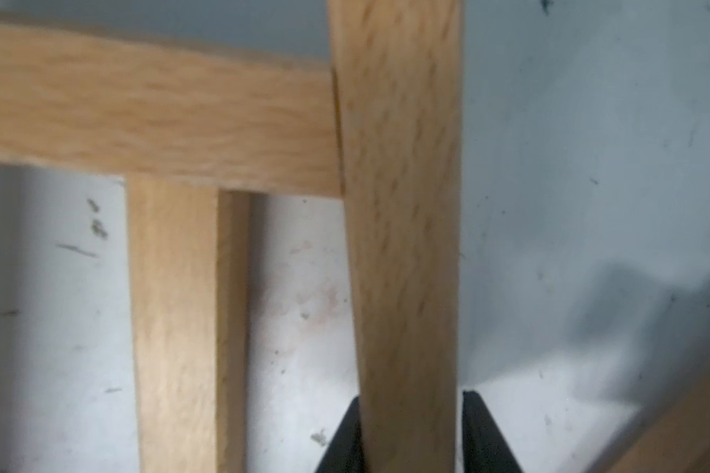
[request] Say whether the pale wood board at (5, 91) is less than 13 centimeters from the pincer tips.
[reply] yep
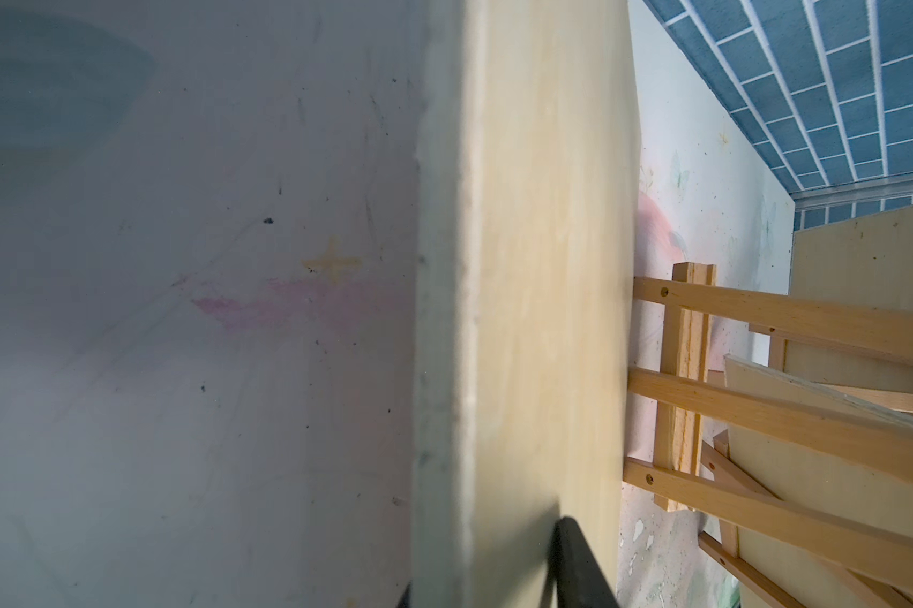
[request] Say whether the wooden strip at (895, 560) is less than 50 centimeters from the pincer tips.
[reply] yep
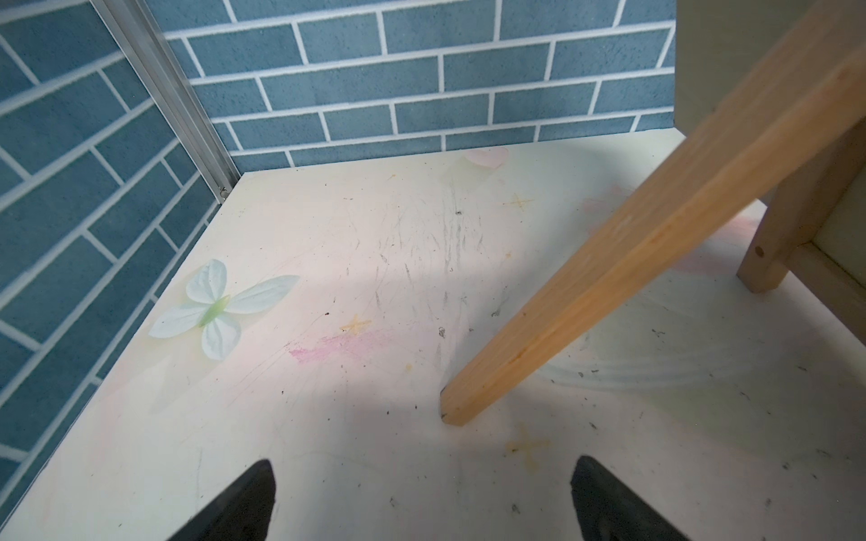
[request] Say whether the wooden strip at (665, 215) is less than 4.4 centimeters from the pincer tips.
[reply] nope
